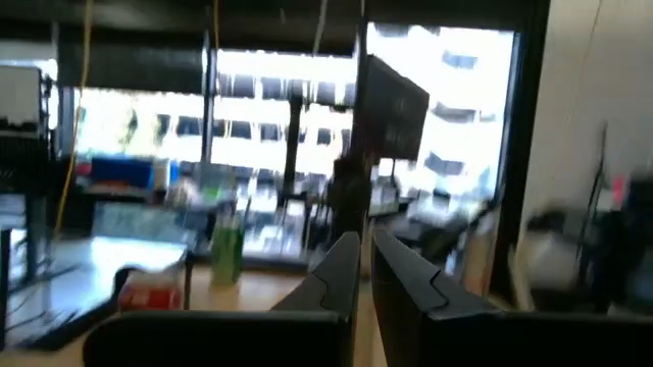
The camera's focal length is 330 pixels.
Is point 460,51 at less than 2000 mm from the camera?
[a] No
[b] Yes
[a]
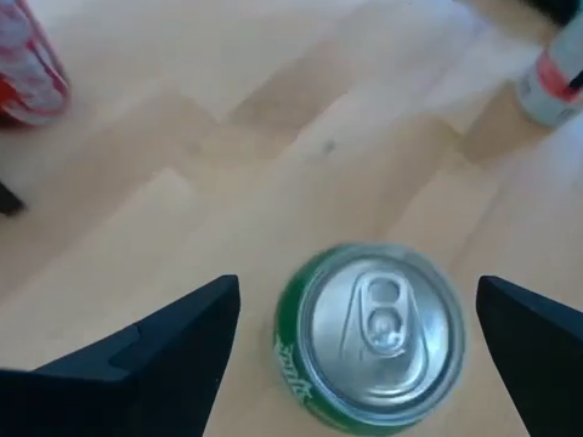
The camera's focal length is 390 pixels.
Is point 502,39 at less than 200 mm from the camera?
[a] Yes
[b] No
[b]
